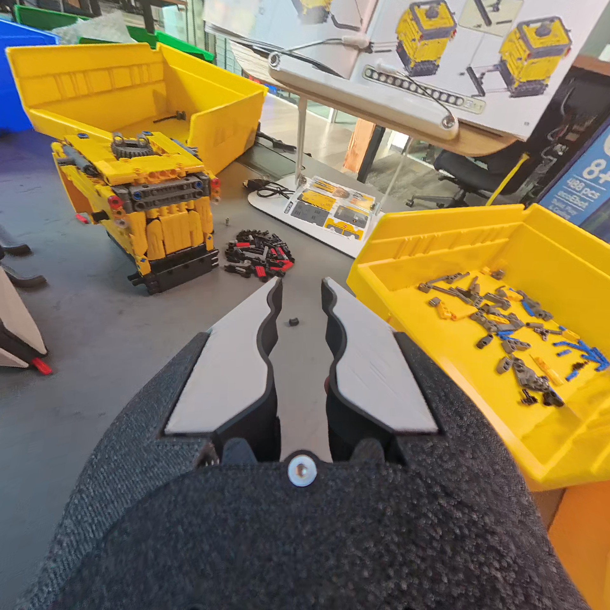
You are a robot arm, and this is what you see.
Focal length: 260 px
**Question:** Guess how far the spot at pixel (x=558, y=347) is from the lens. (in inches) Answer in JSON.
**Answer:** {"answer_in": 12.2}

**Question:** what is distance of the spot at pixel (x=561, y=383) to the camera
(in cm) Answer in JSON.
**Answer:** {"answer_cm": 26.6}

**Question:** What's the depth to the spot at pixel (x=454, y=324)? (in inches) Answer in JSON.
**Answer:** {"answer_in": 11.6}

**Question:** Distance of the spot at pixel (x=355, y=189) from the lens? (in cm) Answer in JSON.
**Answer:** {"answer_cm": 51.6}

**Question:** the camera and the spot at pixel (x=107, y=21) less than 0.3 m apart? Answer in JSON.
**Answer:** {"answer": false}

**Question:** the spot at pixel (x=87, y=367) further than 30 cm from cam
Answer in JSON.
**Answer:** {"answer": false}

